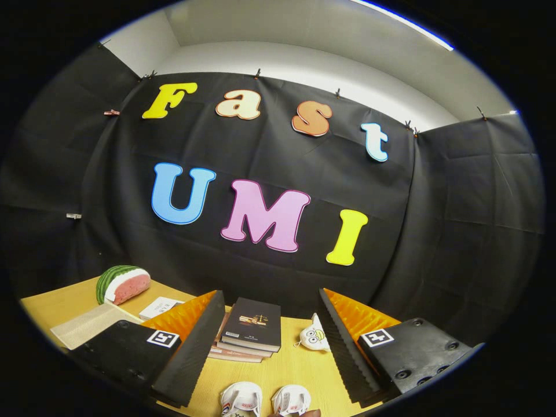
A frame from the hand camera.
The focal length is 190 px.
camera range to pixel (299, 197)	85.3 centimeters
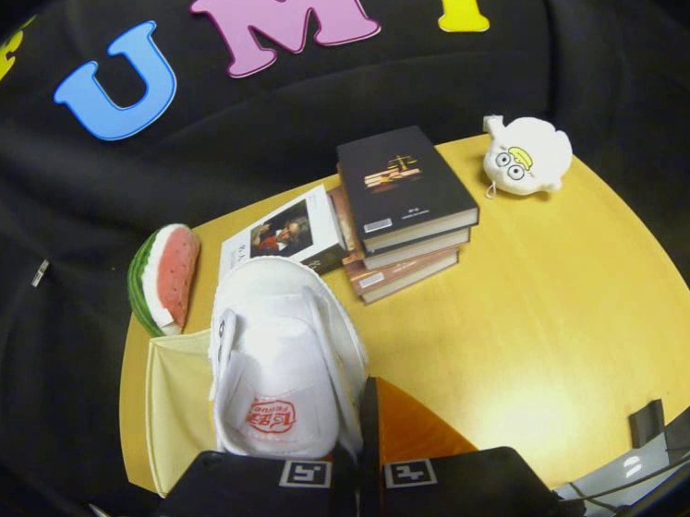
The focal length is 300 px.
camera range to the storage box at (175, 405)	30.2 centimeters
